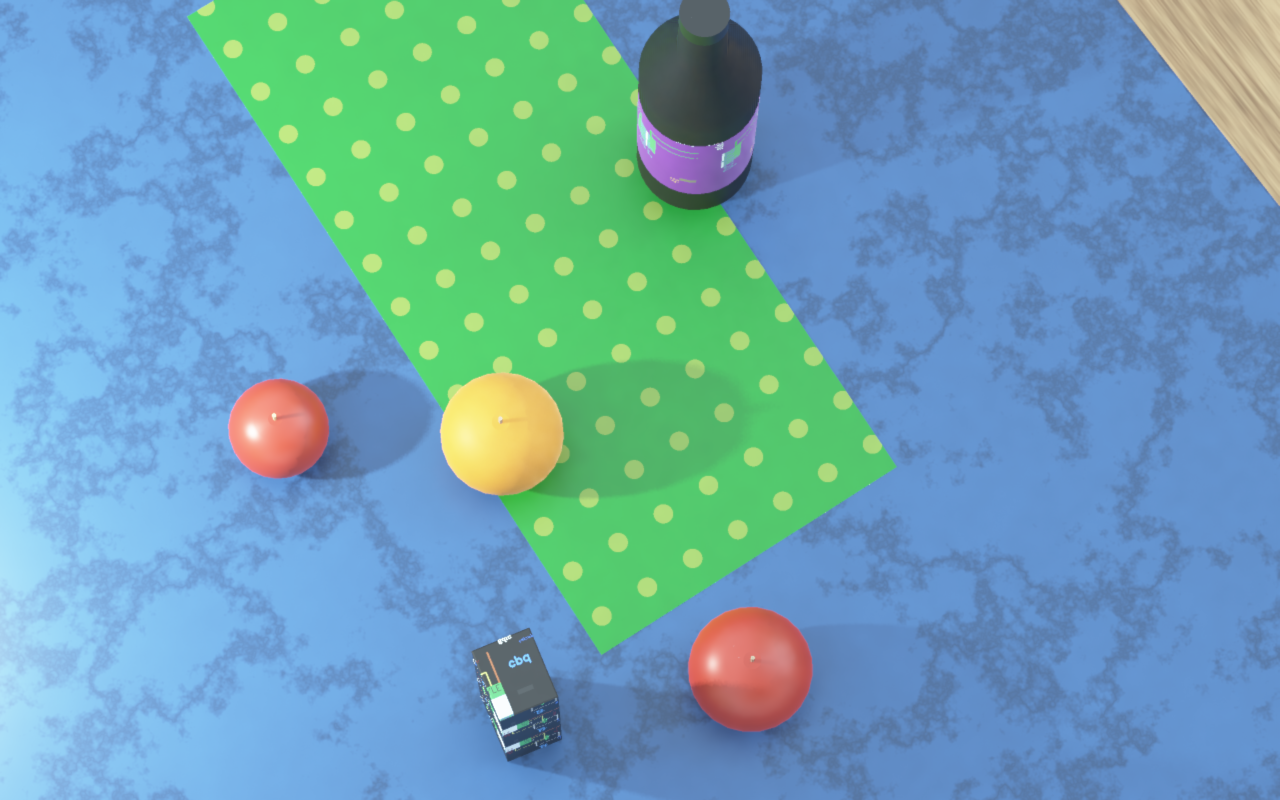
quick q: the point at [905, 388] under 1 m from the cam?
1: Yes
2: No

2

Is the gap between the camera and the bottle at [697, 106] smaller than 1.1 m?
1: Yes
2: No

2

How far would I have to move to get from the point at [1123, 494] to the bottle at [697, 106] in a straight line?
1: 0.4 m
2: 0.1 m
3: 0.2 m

1

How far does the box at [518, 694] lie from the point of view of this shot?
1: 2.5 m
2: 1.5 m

1

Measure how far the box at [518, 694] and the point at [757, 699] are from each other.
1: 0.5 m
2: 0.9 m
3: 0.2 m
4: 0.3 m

3

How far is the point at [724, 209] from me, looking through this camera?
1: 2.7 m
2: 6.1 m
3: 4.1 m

1

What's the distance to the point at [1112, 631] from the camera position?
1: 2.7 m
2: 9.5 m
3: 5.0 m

1

